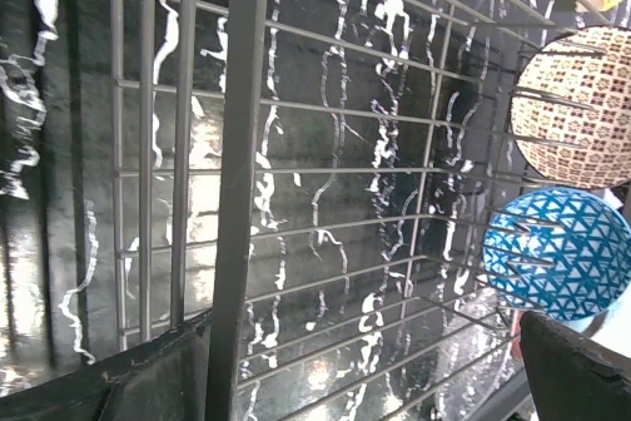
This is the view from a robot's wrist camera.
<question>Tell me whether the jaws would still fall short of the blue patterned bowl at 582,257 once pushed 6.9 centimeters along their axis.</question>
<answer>Yes.</answer>
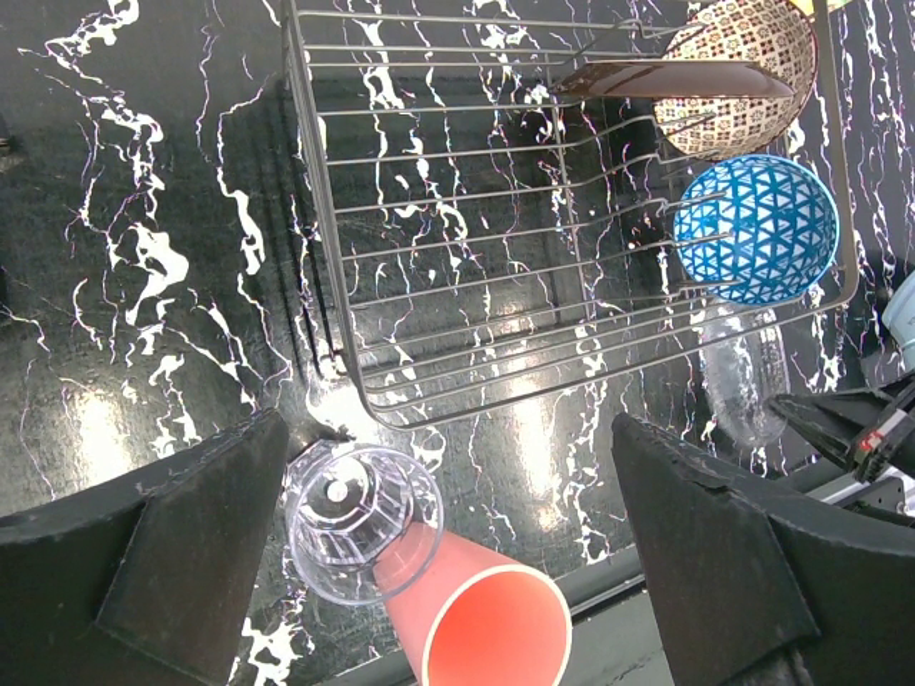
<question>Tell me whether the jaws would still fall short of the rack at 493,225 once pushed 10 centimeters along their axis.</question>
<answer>Yes.</answer>
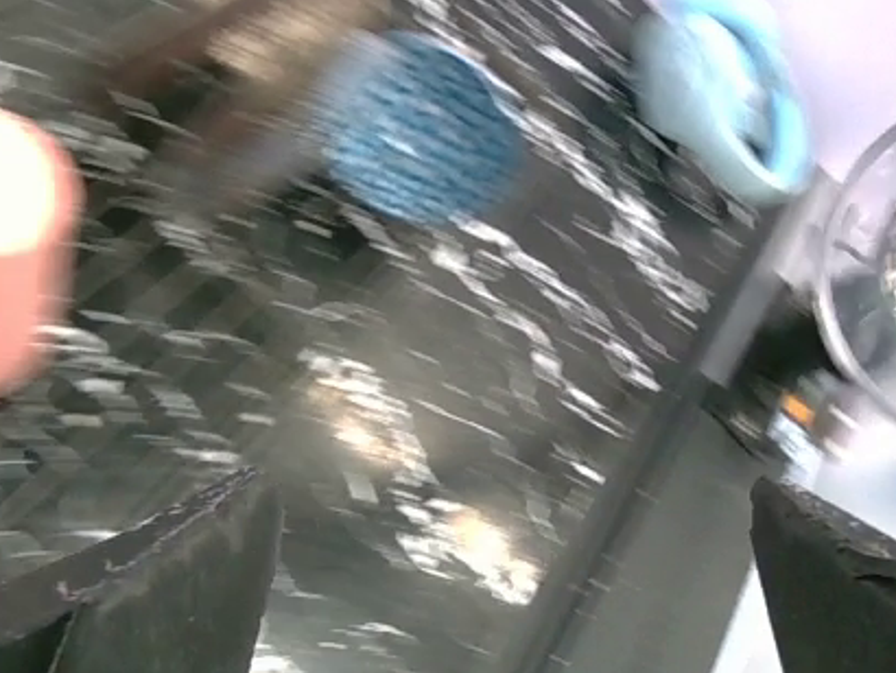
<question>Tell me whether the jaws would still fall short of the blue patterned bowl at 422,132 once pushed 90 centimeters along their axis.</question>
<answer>No.</answer>
